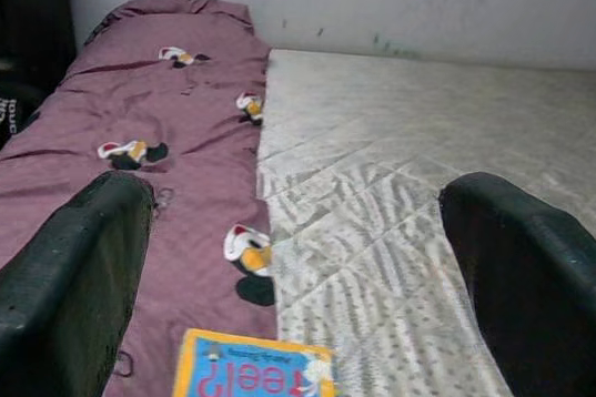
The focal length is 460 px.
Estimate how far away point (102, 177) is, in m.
0.09
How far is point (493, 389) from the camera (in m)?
0.49
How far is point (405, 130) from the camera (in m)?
1.03
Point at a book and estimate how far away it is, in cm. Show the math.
Position in the image: (253, 388)
Endpoints: (175, 381), (331, 381)
Span in the image = 331 - 175 = 156 px
Physical span: about 15.8 cm
Distance = focal length * physical span / span in the image = 460 * 15.8 / 156 = 46.6 cm
